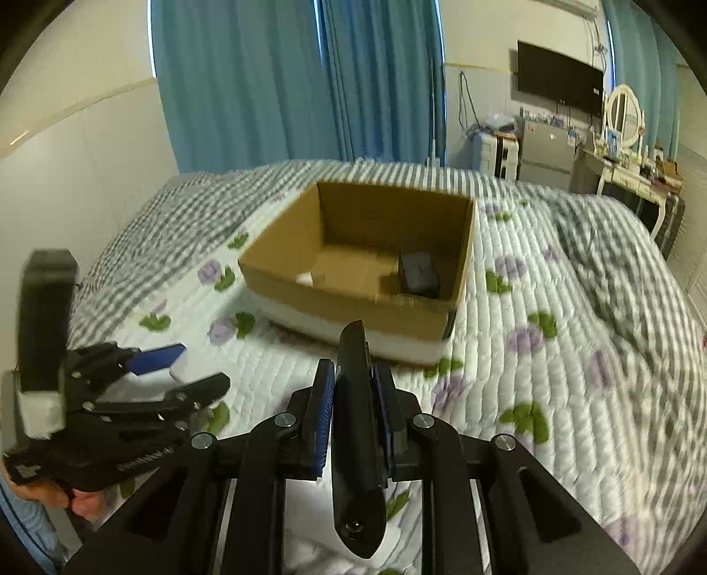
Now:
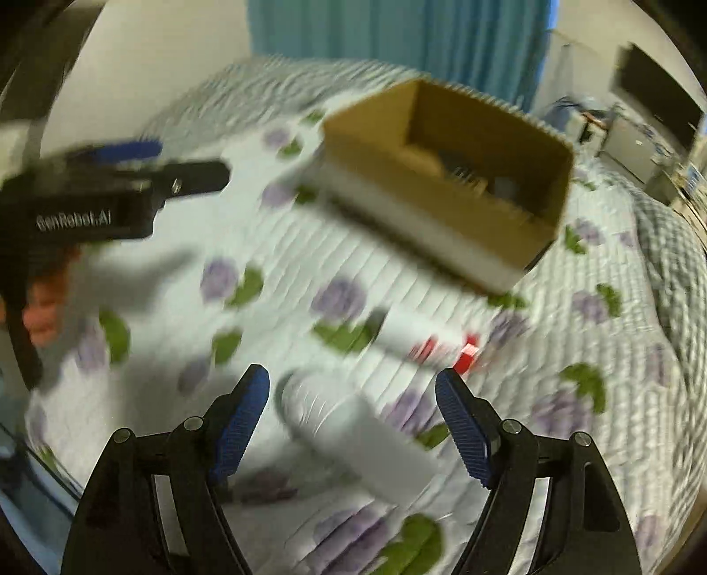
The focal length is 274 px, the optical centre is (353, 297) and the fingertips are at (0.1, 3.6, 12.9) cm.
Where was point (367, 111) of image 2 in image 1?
[275, 235]
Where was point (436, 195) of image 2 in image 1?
[346, 308]
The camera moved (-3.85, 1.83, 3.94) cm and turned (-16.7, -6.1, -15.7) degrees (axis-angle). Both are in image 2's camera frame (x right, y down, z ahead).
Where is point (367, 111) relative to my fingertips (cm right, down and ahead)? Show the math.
Same point in image 1: (275, 235)
Lens distortion: too large to triangulate
Depth by eye ≈ 24.5 cm
Right of the camera ≈ 1.6 cm
Down from the camera ≈ -20.0 cm
Offset = (right, down, depth) − fingertips = (1.6, -20.0, 24.5) − (0.1, 3.6, 12.9) = (1.5, -23.6, 11.6) cm
Between the fingers? no
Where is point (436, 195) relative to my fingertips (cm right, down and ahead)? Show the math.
Same point in image 1: (346, 308)
Lens distortion: too large to triangulate
Depth by eye ≈ 18.9 cm
Right of the camera ≈ 6.3 cm
Down from the camera ≈ -7.7 cm
Offset = (right, down, depth) − fingertips = (6.3, -7.7, 18.9) − (0.1, 3.6, 12.9) = (6.2, -11.3, 6.0) cm
Between the fingers? no
